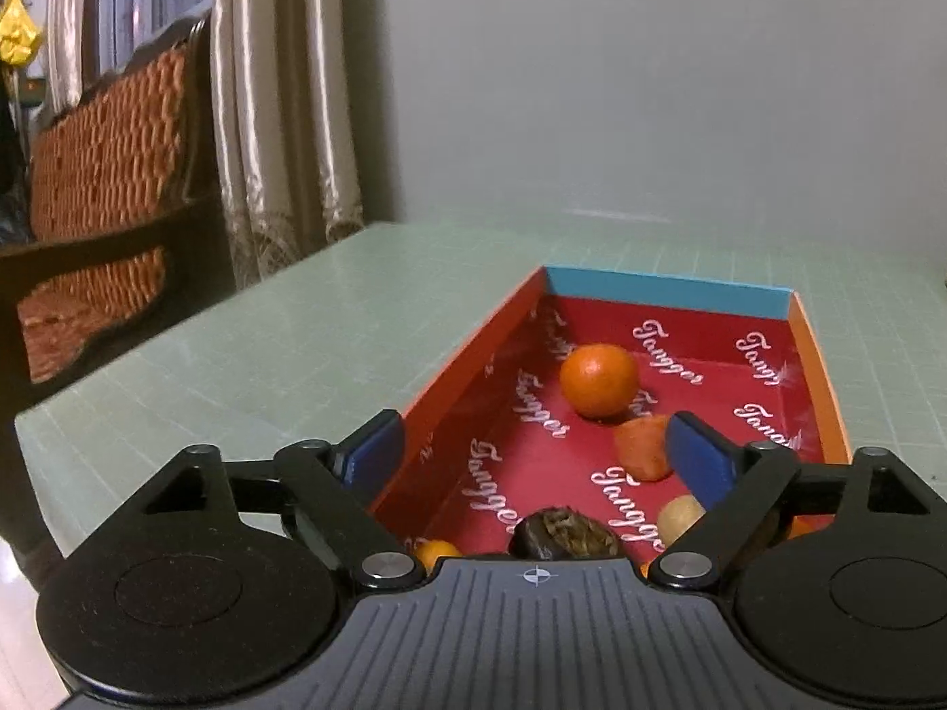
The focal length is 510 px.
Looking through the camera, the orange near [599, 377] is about 25.8 cm away.
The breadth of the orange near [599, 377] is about 4.2 cm.
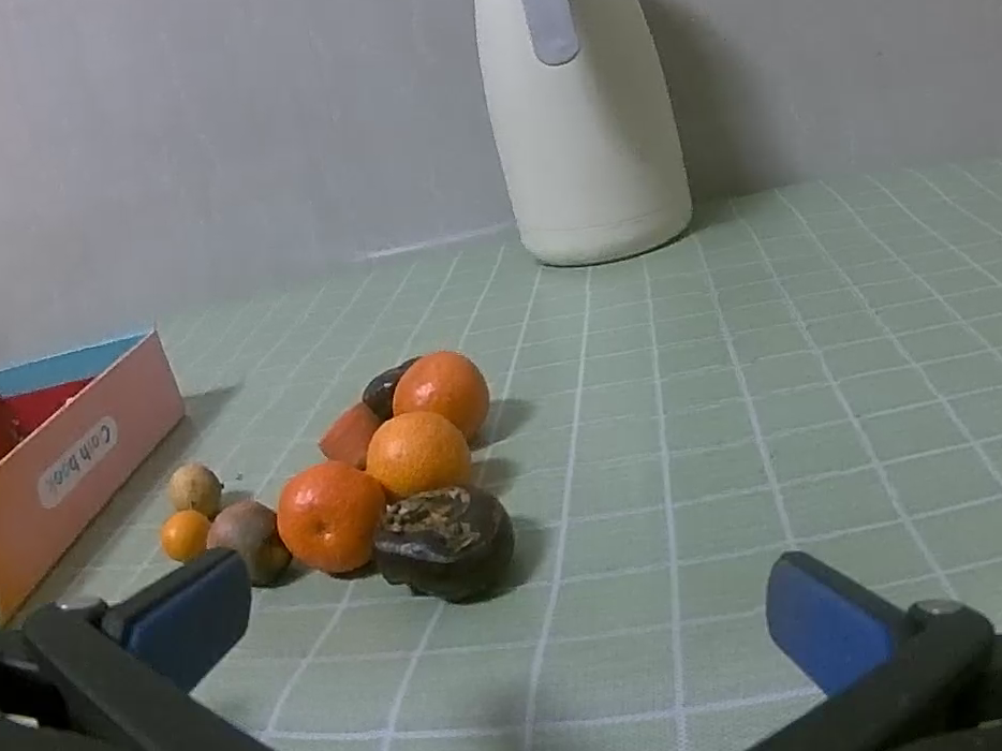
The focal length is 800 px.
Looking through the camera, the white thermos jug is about 51.0 cm away.
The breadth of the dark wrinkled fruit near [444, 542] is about 4.4 cm.
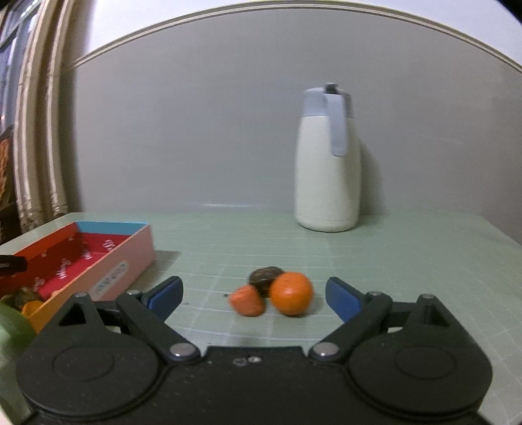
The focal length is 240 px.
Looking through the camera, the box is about 25.9 cm away.
